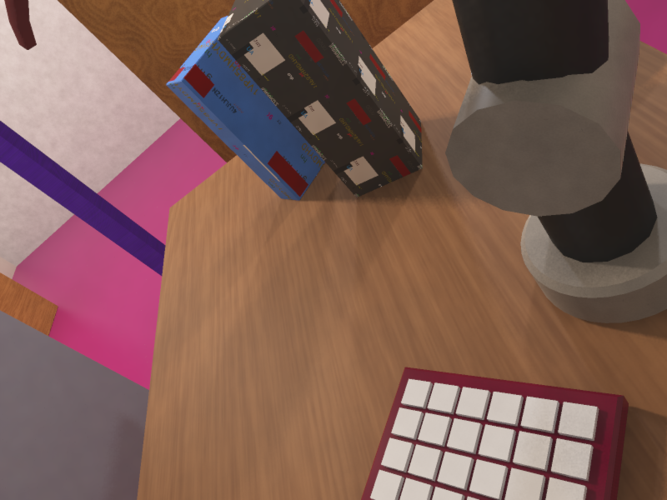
camera depth of pixel <533, 257> (millimetres): 312
camera depth of the box at pixel <245, 117> (millimetres): 523
camera depth of pixel <275, 478> (millimetres): 374
camera depth of pixel <259, 189> (millimetres): 651
